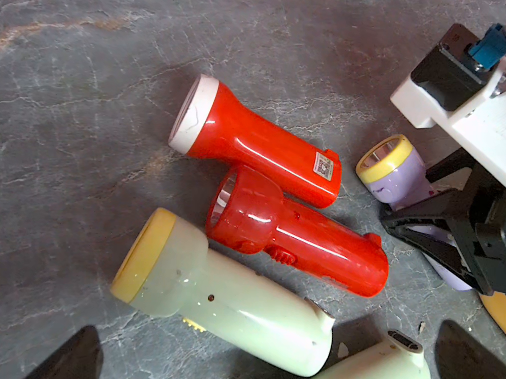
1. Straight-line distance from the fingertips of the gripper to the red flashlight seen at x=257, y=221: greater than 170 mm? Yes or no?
no
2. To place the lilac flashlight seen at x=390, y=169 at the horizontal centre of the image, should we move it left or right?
left
